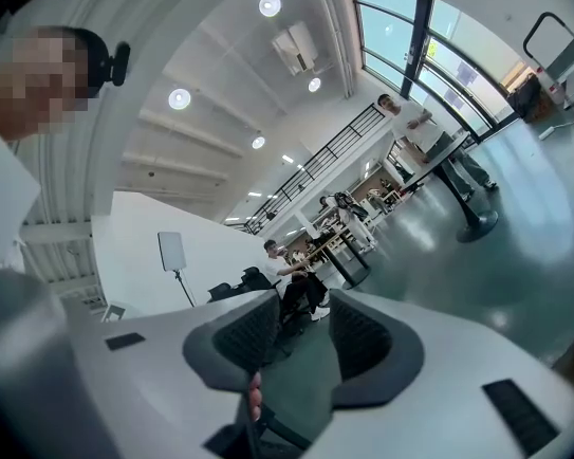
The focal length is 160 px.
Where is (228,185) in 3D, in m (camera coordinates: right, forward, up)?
(-2.980, 7.759, 2.184)

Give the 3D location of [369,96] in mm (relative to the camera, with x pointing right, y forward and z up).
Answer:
(3092, 4434, 5037)

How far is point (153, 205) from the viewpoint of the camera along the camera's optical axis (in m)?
2.913

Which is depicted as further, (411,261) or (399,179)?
(399,179)

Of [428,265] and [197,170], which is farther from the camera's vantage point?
[197,170]

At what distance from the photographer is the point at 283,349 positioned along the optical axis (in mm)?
1597

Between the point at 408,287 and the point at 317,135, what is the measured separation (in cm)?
644.2

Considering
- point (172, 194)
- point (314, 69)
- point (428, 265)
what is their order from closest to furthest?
point (428, 265) → point (314, 69) → point (172, 194)

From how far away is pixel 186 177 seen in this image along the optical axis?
6095 mm

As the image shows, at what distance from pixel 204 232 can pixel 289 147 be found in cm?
501.6

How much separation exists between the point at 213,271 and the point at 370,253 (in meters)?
3.157

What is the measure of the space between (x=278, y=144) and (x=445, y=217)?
6.650 metres

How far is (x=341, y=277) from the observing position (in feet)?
9.857

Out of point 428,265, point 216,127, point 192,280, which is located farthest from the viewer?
point 216,127

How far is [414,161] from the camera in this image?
14.773 ft

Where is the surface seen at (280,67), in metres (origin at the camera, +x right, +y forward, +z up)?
(-0.335, 3.844, 5.404)

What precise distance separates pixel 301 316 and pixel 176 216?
328.0 centimetres

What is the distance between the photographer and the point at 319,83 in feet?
13.366

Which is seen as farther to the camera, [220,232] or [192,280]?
[220,232]

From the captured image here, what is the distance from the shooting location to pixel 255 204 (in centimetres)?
794.8

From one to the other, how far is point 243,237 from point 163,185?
174.51 inches

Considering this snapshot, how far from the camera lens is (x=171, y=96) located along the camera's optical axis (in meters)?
2.515

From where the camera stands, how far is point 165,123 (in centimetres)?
368.5
